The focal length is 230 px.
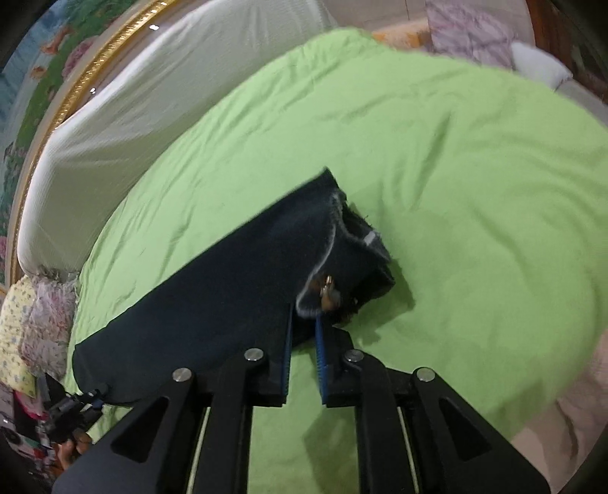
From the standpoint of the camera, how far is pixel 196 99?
1.469 feet

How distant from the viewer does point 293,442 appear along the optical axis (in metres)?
0.12

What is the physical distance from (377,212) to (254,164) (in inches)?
6.51

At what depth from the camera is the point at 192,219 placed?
277 mm

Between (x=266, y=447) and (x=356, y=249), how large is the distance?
153 mm

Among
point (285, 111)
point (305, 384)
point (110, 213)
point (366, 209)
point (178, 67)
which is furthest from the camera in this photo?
point (110, 213)

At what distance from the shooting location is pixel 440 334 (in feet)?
0.37

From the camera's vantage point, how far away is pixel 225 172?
28.6 centimetres

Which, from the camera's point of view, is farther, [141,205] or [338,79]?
[141,205]

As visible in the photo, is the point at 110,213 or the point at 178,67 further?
the point at 110,213

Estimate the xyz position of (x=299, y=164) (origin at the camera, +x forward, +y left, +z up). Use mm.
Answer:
(228, 4, 87)

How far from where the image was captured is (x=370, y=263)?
11.8 centimetres

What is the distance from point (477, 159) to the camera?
14.2 cm

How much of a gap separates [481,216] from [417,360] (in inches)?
4.16

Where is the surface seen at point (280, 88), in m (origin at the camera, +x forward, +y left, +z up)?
(0.336, 0.040, 0.281)

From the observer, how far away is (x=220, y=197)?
265 mm

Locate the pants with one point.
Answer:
(213, 296)

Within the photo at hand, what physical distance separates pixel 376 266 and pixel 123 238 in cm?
53.9
